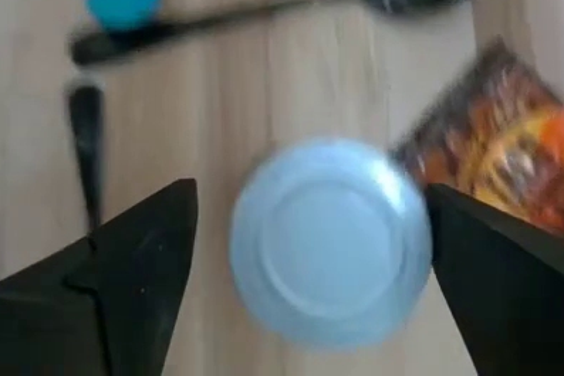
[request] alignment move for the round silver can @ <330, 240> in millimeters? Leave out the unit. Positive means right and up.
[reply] [2, -1]
